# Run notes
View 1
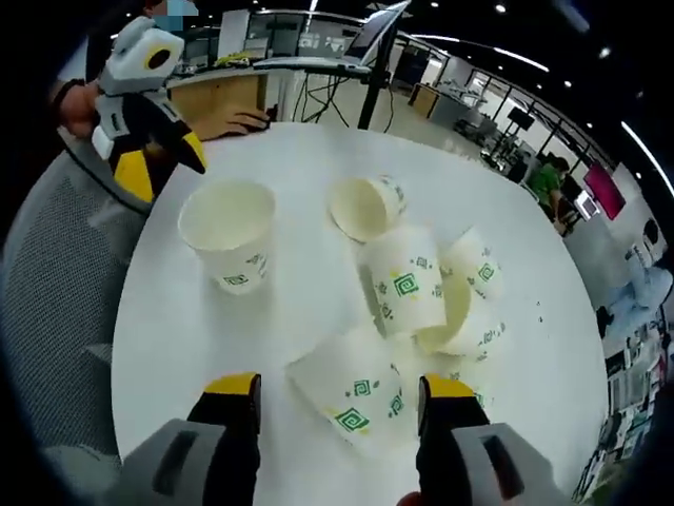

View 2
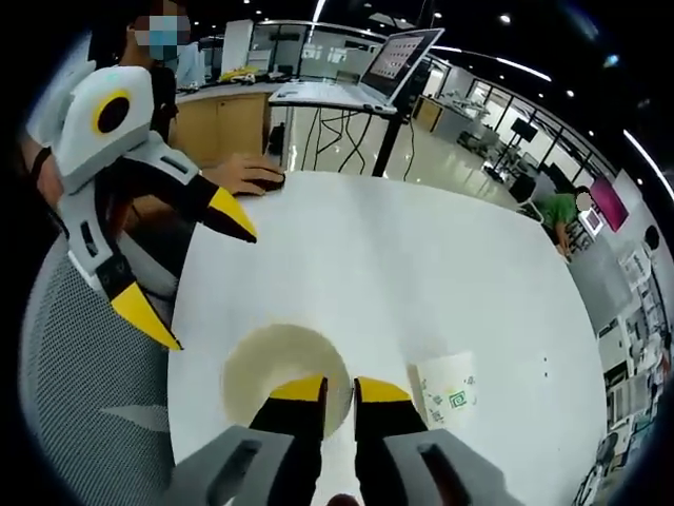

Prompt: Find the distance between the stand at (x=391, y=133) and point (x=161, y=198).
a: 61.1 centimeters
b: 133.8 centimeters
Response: a

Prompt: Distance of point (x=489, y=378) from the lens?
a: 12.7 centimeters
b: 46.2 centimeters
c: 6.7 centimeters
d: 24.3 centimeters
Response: d

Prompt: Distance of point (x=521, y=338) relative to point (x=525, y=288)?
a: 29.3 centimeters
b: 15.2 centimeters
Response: b

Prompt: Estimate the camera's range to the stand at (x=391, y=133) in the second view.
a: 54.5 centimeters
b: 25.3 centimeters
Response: a

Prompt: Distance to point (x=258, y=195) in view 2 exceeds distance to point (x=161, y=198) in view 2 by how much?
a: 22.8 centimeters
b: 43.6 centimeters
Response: a

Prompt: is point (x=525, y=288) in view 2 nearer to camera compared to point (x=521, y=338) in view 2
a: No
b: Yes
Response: a

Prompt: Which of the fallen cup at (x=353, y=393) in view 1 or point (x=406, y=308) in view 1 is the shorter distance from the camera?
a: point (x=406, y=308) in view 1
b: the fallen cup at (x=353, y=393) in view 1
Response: b

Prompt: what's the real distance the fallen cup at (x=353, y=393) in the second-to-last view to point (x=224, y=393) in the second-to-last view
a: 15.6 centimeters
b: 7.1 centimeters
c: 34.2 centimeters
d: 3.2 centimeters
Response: b

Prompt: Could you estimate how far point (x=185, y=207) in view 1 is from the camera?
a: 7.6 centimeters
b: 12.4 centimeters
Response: b

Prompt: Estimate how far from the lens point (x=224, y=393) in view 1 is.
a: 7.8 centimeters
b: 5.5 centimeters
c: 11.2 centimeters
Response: a

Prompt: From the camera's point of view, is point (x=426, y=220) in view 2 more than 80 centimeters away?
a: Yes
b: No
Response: b

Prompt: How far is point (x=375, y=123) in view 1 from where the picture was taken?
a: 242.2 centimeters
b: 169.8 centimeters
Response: a

